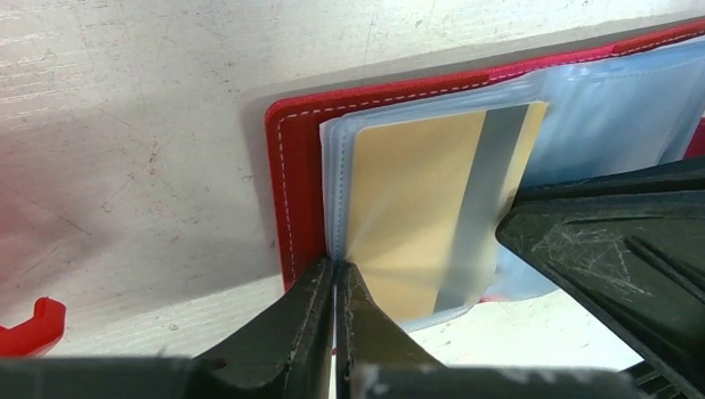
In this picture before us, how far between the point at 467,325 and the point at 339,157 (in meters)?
0.122

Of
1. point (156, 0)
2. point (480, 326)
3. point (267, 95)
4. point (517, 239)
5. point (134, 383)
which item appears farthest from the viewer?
point (480, 326)

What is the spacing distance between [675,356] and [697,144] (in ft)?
0.313

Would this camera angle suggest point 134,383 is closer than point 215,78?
Yes

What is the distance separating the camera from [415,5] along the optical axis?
4.69 inches

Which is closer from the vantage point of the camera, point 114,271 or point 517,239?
point 114,271

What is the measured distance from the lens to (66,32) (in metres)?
0.093

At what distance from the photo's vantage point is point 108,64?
0.326 feet

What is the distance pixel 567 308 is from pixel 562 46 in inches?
5.75

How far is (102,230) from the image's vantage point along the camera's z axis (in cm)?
11.9

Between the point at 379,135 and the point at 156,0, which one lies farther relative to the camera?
the point at 379,135

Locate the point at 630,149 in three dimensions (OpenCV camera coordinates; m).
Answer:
(0.097, -0.017, 0.172)

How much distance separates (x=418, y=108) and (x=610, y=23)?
0.069 m

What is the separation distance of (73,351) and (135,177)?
5.9 centimetres

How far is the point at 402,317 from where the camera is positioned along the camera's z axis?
0.173 meters

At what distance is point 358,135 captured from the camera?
12.3cm

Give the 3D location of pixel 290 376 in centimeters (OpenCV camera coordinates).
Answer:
(-0.8, 2.4, 6.5)

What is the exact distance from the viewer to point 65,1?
0.091m

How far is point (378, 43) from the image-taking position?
12.1 cm

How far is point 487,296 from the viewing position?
18.6 cm

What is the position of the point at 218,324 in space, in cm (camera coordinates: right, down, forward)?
(-4.2, 3.9, 15.3)

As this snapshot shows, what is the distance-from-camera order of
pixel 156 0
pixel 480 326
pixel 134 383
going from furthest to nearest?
pixel 480 326 → pixel 156 0 → pixel 134 383
